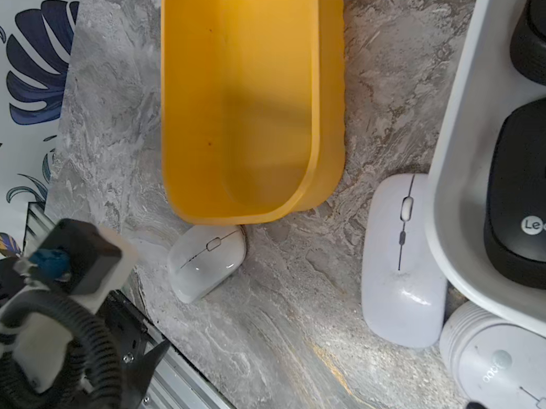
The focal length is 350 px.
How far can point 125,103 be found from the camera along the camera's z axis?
1.561ft

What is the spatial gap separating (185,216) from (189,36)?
169 millimetres

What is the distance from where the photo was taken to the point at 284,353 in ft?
1.000

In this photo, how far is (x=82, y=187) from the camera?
1.752 ft

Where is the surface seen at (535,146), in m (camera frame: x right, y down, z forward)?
(0.140, -0.028, 0.181)

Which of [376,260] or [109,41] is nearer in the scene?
[376,260]

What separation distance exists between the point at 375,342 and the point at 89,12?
0.574 meters

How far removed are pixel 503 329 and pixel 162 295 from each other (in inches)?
13.45

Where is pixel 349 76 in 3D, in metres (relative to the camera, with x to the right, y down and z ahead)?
(0.062, -0.095, 0.283)

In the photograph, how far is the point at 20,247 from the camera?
0.680 meters

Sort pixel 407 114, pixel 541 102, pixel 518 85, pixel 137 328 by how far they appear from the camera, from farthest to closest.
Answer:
1. pixel 137 328
2. pixel 407 114
3. pixel 518 85
4. pixel 541 102

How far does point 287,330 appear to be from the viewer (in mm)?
304

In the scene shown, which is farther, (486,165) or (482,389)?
(486,165)

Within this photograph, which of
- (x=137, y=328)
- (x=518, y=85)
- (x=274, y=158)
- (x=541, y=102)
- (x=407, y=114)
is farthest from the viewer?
(x=137, y=328)

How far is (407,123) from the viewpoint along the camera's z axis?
0.253m

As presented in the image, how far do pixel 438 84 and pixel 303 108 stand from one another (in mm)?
109

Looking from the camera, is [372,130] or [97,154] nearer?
[372,130]

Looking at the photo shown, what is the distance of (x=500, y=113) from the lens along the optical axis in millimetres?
213

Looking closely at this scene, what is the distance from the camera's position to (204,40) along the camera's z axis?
36.6 centimetres

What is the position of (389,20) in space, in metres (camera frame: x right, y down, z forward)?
(0.088, -0.127, 0.266)

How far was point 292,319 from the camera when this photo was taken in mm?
301

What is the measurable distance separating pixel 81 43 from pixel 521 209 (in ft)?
1.991

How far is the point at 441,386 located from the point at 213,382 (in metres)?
0.223
